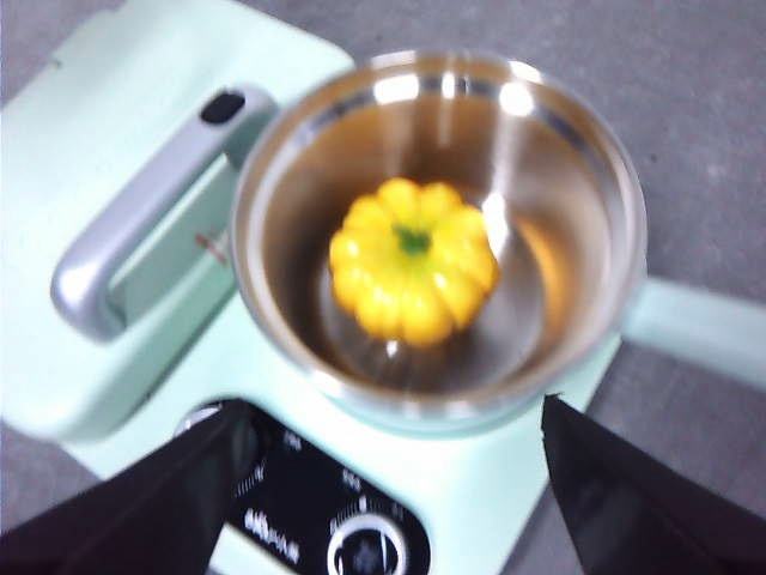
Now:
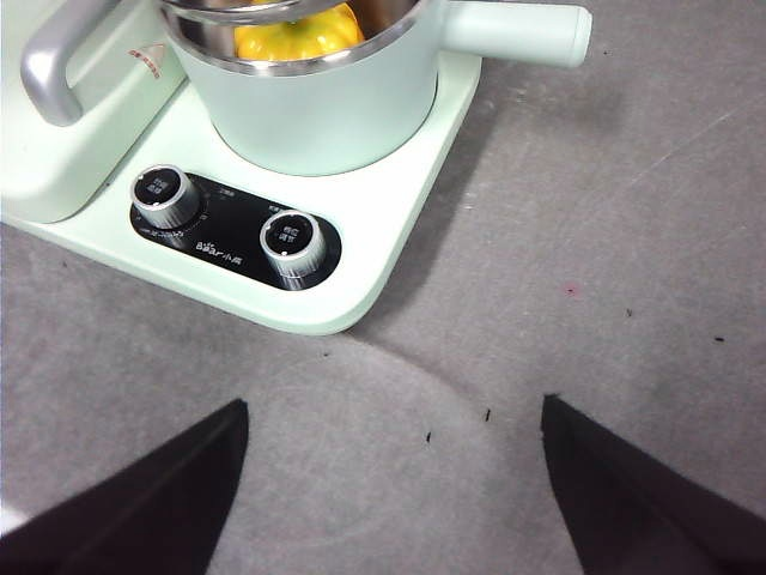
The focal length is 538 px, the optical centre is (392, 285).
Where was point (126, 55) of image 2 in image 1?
[191, 243]
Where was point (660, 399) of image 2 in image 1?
out of view
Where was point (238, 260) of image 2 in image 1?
[295, 555]
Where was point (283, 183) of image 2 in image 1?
[364, 439]
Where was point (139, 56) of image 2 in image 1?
[207, 246]
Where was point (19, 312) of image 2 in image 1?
[38, 496]
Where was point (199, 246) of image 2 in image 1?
[249, 519]
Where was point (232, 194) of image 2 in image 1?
[299, 447]
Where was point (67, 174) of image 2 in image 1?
[99, 405]
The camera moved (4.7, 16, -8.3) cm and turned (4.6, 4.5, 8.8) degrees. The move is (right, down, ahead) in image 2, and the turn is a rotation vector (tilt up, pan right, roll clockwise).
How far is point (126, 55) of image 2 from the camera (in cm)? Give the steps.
Match in image 1: (191, 243)
Lens distortion: small
With the camera's turn undone = (191, 243) rotated by (-4.6, -4.5, -8.8) degrees = (141, 321)
Shift in y = 321 - 55 = 266 px
Pixels from centre = 321 - 285 = 36 px
Depth = (focal length · move down - pixels from centre · move ahead) / shift = (538 · 16 - 36 · (-8.3)) / 266 = (8608 - (-298.8)) / 266 = 8906.8 / 266 = 33.5 cm
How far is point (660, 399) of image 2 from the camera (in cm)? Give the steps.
Match in image 1: out of view, so can't triangulate
Depth by eye ≈ 31.6 cm
